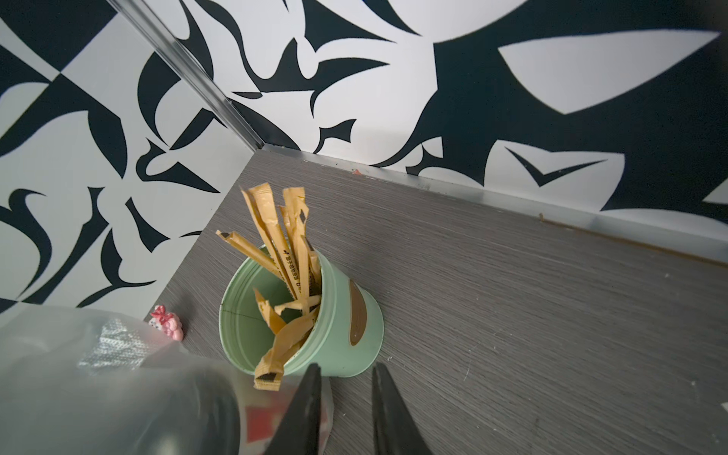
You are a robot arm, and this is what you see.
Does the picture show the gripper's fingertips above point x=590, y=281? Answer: no
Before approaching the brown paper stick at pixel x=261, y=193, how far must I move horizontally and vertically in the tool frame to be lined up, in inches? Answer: 2.5 in to the left / 1.1 in up
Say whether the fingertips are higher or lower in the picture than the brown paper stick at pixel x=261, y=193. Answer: lower
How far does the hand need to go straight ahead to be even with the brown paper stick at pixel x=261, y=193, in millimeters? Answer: 110 mm
